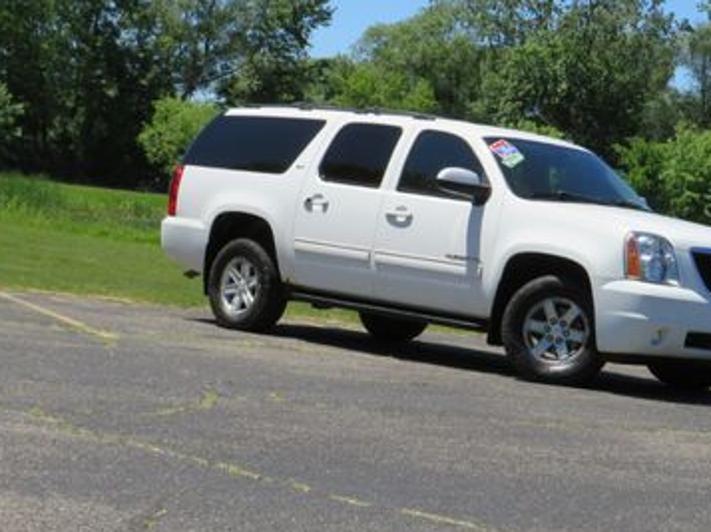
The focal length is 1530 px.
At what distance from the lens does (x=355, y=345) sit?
1411cm

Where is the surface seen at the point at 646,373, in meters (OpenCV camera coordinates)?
(2.79, 1.03, 14.59)

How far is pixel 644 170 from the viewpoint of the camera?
2832 inches

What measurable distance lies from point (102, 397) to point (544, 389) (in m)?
3.89

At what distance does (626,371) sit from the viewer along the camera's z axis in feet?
47.3

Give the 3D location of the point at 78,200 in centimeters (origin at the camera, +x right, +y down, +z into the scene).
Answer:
(-875, -210, 4906)

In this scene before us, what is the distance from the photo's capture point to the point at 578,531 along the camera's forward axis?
631 cm

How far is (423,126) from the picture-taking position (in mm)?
13507

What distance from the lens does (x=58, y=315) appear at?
13.6m

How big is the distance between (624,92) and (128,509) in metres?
72.7

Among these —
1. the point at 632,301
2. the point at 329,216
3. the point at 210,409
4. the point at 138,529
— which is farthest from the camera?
the point at 329,216

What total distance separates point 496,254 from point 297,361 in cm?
186

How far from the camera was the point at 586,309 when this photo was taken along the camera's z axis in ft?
38.9

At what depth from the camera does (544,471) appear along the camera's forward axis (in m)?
7.72

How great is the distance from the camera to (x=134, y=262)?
2435 centimetres

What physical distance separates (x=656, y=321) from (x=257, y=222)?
14.4 ft

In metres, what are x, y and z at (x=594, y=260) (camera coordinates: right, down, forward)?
(1.84, -0.04, 11.74)

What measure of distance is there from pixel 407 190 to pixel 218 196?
7.27 feet

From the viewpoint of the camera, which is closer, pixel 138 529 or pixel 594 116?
pixel 138 529

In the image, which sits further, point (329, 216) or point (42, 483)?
point (329, 216)

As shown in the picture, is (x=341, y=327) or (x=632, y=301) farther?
(x=341, y=327)

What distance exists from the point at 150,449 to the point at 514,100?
230 ft

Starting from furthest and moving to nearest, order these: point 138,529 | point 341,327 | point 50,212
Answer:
point 50,212 → point 341,327 → point 138,529
